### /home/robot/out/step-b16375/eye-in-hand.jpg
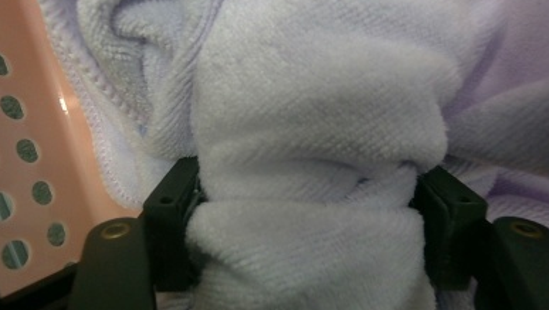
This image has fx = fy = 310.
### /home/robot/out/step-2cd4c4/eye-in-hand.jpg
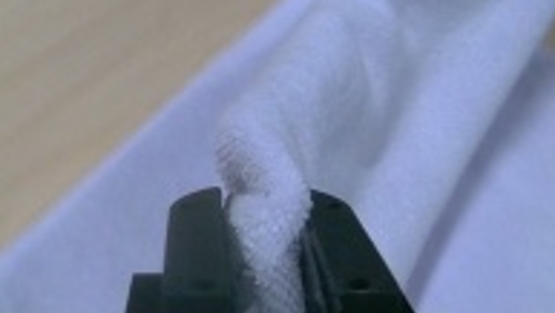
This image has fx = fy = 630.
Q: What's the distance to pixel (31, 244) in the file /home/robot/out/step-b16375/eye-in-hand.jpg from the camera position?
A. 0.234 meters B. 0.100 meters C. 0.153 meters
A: B
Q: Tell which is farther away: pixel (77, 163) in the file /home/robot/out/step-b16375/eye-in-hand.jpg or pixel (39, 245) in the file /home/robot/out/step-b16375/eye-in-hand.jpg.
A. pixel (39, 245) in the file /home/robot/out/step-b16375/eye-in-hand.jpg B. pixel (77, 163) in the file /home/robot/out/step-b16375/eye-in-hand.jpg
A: B
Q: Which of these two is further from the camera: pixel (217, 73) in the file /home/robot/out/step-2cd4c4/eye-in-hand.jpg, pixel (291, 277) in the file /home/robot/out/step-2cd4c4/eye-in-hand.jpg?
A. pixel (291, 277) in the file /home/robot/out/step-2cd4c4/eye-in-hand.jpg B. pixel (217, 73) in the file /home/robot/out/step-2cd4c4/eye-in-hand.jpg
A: B
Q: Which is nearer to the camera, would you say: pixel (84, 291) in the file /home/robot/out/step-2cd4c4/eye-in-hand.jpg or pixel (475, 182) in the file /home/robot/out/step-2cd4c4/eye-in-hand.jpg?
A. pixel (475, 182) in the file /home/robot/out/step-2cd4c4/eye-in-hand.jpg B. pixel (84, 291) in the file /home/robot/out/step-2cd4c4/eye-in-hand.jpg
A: B
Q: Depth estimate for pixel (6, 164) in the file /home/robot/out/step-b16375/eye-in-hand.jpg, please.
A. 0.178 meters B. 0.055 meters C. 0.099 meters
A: C
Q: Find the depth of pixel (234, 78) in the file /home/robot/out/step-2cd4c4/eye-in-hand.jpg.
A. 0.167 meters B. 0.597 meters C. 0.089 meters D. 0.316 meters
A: D
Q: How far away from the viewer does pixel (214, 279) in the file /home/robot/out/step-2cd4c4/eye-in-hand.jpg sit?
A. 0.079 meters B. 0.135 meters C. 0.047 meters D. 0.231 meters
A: A
